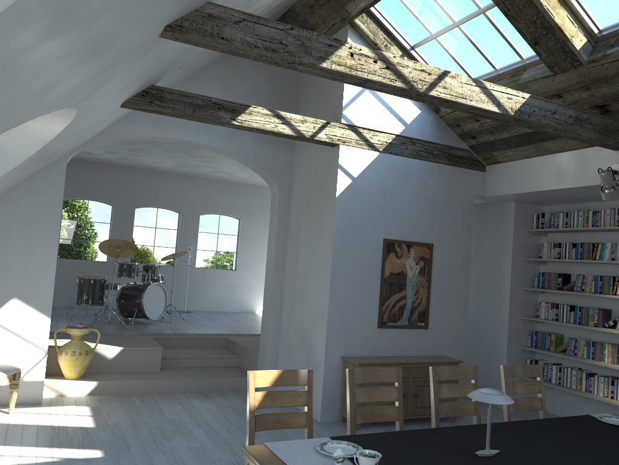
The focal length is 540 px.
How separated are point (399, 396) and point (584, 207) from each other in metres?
4.42

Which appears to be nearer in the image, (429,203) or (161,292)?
(429,203)

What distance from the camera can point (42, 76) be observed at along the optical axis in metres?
2.61

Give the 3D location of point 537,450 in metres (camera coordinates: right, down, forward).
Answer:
(1.33, 1.27, 3.12)

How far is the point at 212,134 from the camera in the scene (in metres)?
6.72

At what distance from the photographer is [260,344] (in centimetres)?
718

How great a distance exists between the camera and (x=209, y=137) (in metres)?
6.70

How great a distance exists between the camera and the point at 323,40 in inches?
148

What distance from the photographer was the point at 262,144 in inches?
276

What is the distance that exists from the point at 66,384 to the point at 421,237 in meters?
4.51

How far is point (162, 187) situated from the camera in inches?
453

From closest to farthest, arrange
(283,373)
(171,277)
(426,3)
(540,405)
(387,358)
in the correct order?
(283,373)
(540,405)
(426,3)
(387,358)
(171,277)

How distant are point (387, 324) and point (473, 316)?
2.05 m

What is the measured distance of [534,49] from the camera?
5.01 meters

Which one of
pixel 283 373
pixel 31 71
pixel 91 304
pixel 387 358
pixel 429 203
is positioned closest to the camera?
pixel 31 71

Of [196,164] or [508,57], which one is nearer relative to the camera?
[508,57]

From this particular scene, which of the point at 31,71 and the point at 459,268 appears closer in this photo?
the point at 31,71

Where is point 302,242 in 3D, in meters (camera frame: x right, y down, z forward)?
(-0.09, 0.12, 6.71)

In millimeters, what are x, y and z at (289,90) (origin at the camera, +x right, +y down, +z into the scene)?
(-264, -1904, 7201)

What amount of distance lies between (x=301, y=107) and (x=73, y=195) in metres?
5.92

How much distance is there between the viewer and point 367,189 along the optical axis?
245 inches

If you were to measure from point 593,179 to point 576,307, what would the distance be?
1.83 m

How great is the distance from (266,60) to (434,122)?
3.50m
